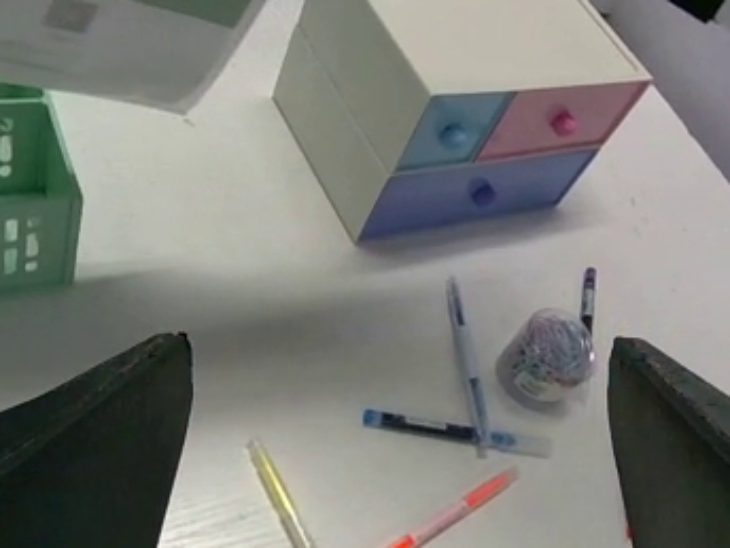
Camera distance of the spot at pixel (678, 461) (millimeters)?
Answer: About 105 millimeters
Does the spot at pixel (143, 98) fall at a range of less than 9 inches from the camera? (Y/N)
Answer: N
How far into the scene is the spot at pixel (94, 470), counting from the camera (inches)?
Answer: About 4.4 inches
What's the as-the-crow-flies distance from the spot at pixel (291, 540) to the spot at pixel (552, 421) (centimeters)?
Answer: About 22.4 centimeters
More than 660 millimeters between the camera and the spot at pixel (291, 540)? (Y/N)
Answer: N
